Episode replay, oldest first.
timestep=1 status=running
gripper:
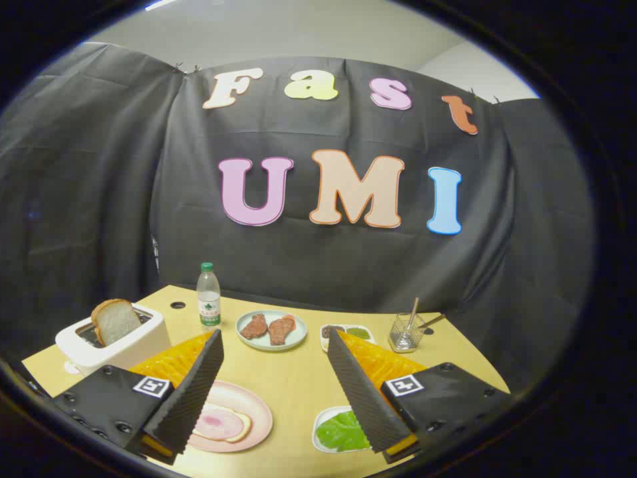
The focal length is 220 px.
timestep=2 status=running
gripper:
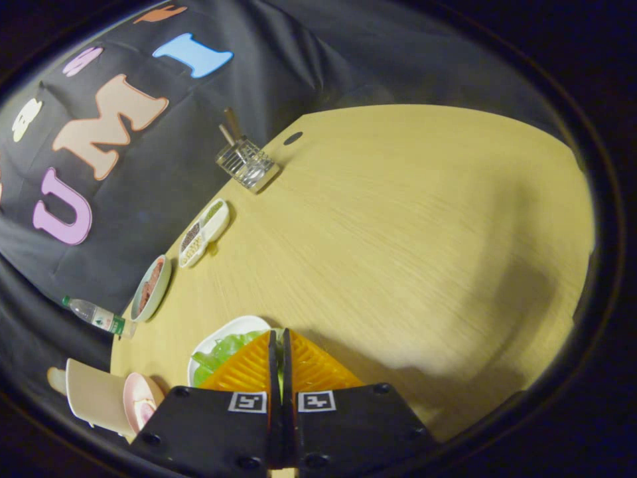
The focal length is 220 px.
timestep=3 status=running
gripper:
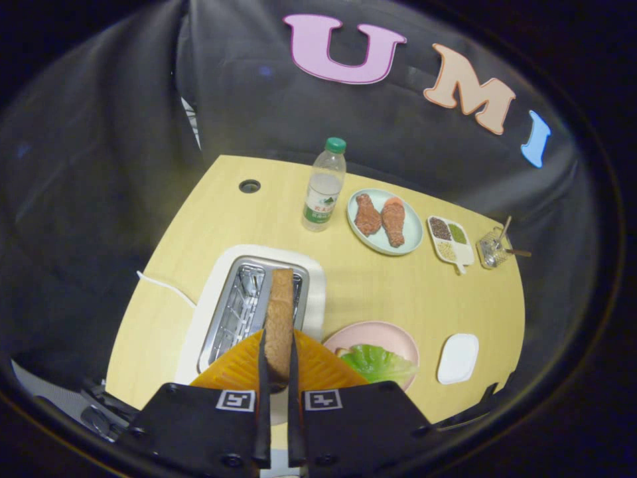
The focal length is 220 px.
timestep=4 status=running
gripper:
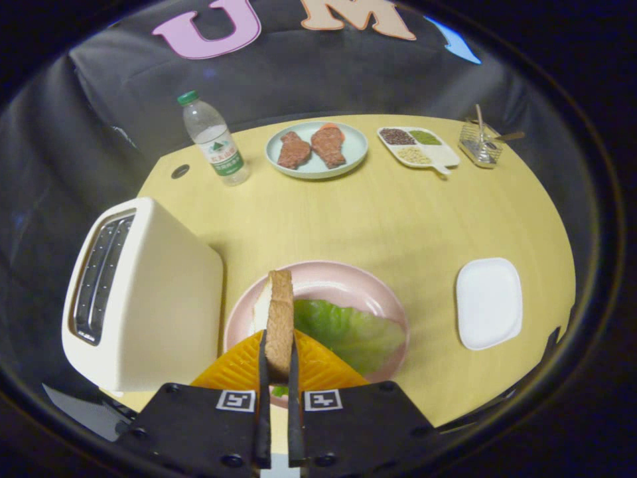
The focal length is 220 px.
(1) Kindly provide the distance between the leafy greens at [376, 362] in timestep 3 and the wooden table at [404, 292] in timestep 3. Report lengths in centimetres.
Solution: 18.3 centimeters
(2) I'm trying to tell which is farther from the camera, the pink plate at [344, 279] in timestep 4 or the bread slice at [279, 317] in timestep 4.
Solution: the pink plate
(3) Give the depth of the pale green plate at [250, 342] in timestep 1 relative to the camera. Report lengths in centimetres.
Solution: 46.1 centimeters
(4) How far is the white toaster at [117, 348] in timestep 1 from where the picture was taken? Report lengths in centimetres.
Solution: 16.3 centimeters
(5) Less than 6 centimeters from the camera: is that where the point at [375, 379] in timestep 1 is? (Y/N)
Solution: N
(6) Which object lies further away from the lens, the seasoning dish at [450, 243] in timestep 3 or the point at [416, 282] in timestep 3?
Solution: the seasoning dish at [450, 243] in timestep 3
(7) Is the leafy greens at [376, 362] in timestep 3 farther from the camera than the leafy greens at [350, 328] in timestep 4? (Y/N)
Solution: Y
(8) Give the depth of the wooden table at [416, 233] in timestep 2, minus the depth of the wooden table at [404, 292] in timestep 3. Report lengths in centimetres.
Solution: -27.5 centimeters
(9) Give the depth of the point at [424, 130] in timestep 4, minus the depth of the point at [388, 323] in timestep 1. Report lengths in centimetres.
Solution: -23.6 centimeters
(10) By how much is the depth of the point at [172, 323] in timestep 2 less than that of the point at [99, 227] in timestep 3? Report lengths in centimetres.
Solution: 8.1 centimeters
